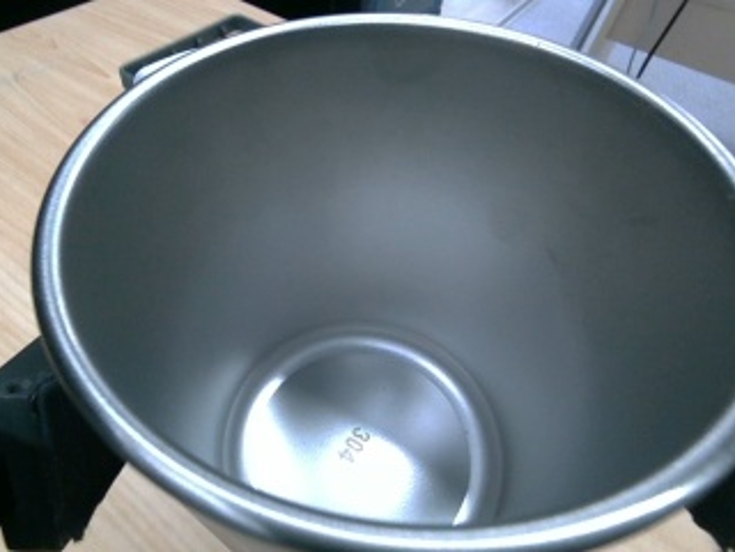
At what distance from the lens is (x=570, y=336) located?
10.8 centimetres

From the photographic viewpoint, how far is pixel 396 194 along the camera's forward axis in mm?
129

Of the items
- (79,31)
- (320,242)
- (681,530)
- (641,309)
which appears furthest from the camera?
(79,31)

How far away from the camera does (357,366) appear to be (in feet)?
0.476

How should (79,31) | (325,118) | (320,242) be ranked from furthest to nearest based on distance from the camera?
(79,31) > (320,242) > (325,118)

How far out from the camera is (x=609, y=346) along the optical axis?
9.7cm

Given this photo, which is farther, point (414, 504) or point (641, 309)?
point (414, 504)

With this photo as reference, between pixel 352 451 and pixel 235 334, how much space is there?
0.041 metres

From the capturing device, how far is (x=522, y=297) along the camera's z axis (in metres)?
0.122

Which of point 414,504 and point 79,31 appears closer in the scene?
point 414,504

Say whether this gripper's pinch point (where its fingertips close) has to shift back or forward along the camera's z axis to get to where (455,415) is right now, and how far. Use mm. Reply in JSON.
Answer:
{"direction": "forward", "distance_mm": 22}

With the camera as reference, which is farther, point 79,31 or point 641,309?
point 79,31

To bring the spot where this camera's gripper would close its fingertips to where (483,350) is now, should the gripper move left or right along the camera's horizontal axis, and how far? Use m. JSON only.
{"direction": "right", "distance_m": 0.031}

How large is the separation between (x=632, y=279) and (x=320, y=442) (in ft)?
0.260

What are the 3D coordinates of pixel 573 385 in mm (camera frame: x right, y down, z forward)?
(41, 22, 103)

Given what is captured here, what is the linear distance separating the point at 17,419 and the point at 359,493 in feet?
0.249

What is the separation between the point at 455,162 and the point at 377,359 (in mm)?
61

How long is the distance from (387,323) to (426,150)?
54mm

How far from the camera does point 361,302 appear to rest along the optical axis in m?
0.148

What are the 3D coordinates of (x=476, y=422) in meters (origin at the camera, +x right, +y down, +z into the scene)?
(0.028, 0.038, 0.132)

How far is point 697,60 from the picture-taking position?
128.9cm

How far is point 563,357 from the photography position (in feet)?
0.357

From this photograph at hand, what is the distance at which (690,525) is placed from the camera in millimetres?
243

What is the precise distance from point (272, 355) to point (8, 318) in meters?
0.204

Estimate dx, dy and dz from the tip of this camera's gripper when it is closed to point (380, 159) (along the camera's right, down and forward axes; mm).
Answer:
(3, -35, 10)

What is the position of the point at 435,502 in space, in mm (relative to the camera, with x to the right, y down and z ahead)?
(15, 51, 115)

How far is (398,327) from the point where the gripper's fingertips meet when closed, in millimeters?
40
